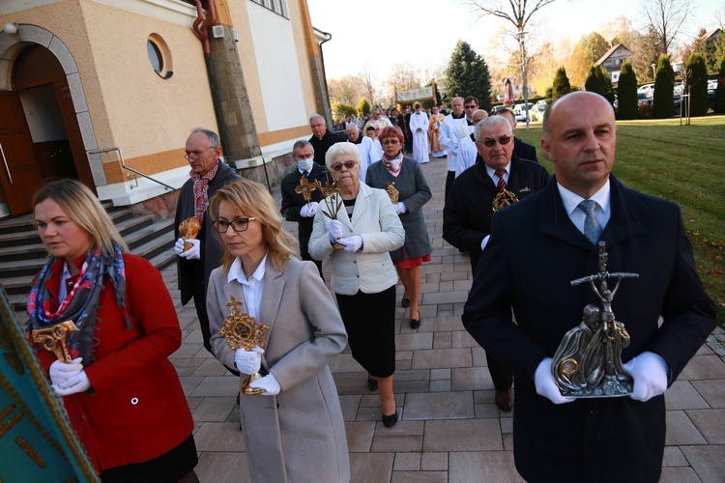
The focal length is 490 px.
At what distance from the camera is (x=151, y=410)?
95.9 inches

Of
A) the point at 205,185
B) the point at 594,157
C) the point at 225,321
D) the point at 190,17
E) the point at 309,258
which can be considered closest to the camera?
the point at 594,157

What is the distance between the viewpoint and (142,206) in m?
9.62

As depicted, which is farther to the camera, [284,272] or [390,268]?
[390,268]

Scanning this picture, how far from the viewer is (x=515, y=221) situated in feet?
6.10

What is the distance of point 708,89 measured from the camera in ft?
98.5

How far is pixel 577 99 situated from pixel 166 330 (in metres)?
2.12

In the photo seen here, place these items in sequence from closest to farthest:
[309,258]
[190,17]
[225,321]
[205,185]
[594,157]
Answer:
[594,157] < [225,321] < [205,185] < [309,258] < [190,17]

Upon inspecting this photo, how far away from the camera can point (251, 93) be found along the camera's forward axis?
15102 mm

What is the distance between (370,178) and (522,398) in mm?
3520

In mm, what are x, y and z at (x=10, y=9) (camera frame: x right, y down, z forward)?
(-6337, -4181, 8875)

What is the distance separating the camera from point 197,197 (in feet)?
12.8

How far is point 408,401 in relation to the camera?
13.3ft

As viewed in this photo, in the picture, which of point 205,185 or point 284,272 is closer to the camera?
point 284,272

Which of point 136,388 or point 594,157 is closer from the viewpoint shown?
point 594,157

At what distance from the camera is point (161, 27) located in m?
11.0

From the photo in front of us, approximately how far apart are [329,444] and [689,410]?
8.82ft

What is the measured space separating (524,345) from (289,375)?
1033mm

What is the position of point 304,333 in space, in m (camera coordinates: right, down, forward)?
(-0.28, 0.45, 2.40)

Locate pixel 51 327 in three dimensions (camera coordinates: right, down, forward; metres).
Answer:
(-1.29, 0.36, 2.04)

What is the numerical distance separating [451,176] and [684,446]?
552 centimetres

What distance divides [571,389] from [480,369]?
2771mm

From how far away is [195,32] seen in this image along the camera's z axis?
1249 centimetres
